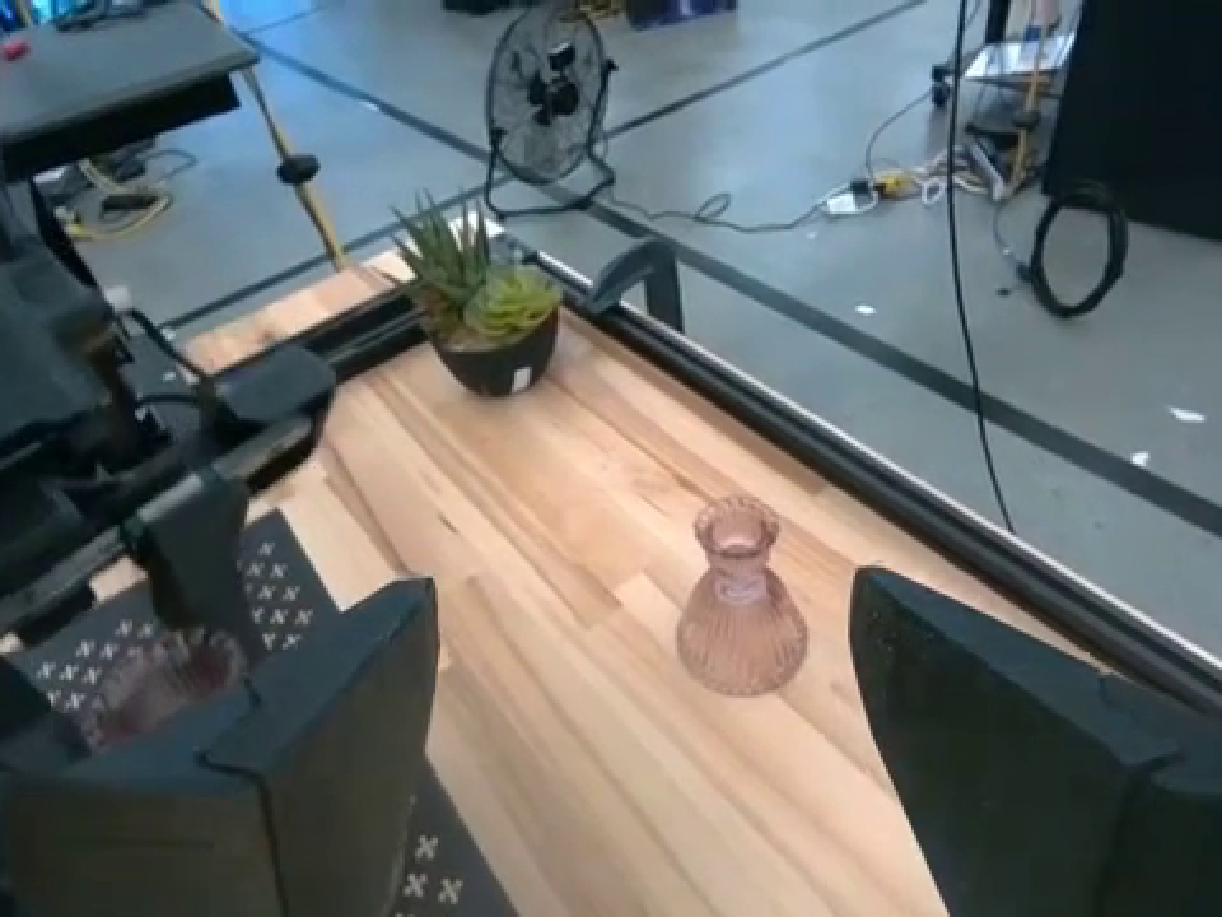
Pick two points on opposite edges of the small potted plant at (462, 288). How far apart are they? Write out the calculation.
Physical size: about 15.0 cm
Edges: (402, 228), (543, 369)
Size in pixels = sqrt((543 - 402)^2 + (369 - 228)^2) = 199 px
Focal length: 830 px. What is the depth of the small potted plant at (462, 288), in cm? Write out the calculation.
Depth = focal length * physical size / size in pixels = 830 * 15.0 / 199 = 62.6 cm
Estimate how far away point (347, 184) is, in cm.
332.5
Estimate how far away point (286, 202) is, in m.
3.19
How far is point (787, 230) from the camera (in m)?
2.48
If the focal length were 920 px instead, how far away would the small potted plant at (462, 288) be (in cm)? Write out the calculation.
Depth = focal length * physical size / size in pixels = 920 * 15.0 / 199 = 69.3 cm
